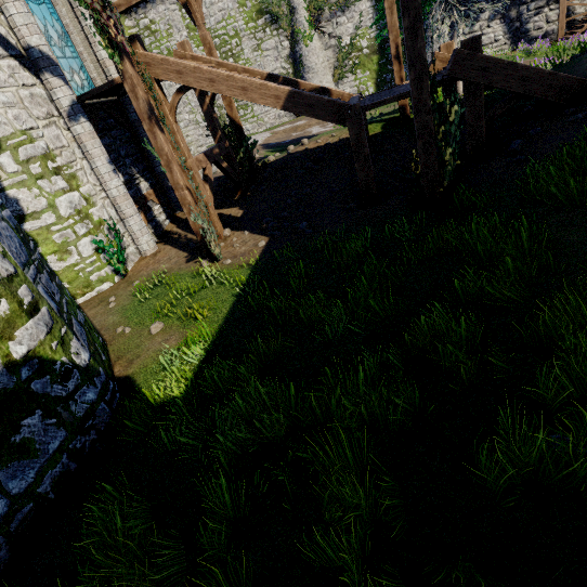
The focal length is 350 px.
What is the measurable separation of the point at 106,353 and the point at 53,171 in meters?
6.07

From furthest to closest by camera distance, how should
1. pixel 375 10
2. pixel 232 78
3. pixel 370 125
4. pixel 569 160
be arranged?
pixel 375 10, pixel 370 125, pixel 232 78, pixel 569 160

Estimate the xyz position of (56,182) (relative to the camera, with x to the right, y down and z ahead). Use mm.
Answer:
(-6707, -3130, 9570)

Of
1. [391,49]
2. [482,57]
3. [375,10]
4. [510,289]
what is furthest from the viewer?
[375,10]

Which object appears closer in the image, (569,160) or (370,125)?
(569,160)

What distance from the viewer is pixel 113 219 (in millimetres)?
10883

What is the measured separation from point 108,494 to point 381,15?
56.1 ft

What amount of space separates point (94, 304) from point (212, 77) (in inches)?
279

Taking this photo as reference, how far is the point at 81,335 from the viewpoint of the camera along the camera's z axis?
5.78 metres

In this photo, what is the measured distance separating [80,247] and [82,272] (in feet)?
2.49

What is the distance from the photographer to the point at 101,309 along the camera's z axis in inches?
376

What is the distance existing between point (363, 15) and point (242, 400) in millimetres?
34311

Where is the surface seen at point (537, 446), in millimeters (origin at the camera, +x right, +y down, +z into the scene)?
(1925, 1215, 2810)

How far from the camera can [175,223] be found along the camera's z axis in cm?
1358

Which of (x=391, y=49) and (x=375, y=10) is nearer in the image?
(x=391, y=49)

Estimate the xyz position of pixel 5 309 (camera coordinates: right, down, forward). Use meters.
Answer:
(-3.59, 0.20, 4.18)

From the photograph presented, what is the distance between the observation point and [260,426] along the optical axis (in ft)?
13.6

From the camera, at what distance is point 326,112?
8.85 m

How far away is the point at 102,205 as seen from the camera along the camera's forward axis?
11.0m

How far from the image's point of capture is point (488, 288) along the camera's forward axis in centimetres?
474

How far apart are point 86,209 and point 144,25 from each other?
3119 centimetres

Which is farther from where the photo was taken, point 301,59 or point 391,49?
point 301,59

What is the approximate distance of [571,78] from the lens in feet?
25.4
